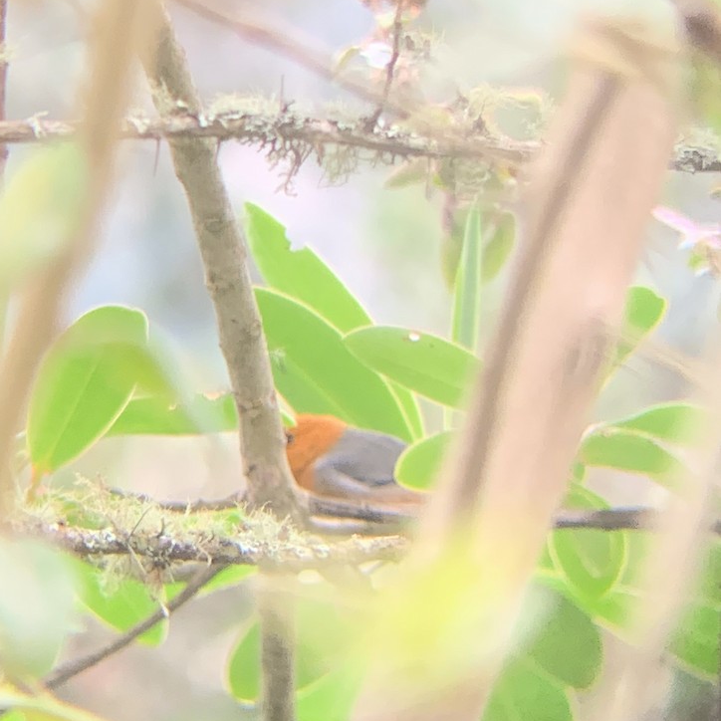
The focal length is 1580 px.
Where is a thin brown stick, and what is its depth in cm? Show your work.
Pixel: (229, 290)
Edge pixels: (164, 28), (283, 512)
Span in the image = √((283 - 164)² + (512 - 28)²) = 498 px
Physical span ≈ 30.9 cm
Distance from the camera = focal length · physical span / span in the image = 1580 · 30.9 / 498 = 98.0 cm
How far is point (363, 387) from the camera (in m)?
1.015
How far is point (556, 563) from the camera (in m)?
0.915
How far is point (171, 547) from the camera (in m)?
0.853
